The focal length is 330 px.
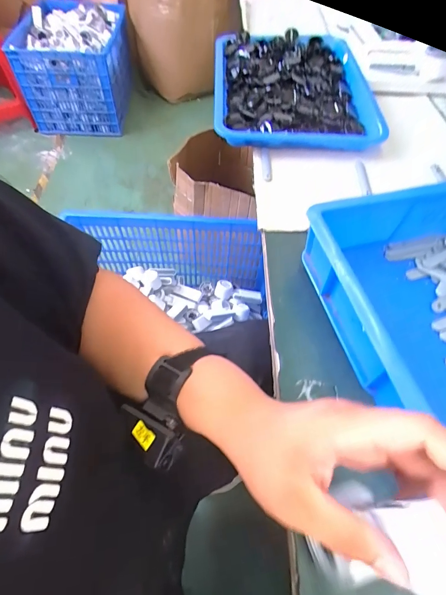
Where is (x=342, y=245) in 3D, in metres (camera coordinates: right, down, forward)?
(0.171, -0.075, 0.467)

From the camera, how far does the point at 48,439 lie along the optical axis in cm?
19.7

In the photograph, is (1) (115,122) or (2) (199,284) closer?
(2) (199,284)

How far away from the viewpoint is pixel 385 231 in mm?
462

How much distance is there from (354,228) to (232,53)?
610mm

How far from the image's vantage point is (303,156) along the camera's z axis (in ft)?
1.994

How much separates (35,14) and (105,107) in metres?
0.460

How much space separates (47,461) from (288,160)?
23.16 inches

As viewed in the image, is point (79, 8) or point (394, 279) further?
point (79, 8)

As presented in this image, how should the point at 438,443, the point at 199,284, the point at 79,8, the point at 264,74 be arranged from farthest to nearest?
1. the point at 79,8
2. the point at 199,284
3. the point at 264,74
4. the point at 438,443

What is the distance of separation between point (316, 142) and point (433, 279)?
0.322m

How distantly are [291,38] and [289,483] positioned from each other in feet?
3.272

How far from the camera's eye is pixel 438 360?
1.269 feet

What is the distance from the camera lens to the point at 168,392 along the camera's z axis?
0.271 m

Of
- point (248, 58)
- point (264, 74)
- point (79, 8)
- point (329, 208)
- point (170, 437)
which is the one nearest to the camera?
point (170, 437)

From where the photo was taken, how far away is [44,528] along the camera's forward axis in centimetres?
18.5

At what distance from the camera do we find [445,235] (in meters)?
0.480

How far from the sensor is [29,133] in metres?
1.769

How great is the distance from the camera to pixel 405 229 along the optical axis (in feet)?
1.545

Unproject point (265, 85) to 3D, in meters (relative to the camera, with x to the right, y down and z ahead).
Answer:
(0.092, -0.458, 0.706)

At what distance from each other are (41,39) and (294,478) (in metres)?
2.110

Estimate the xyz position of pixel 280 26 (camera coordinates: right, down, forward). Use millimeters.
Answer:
(214, -1012, 1223)

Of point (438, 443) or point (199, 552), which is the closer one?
point (438, 443)
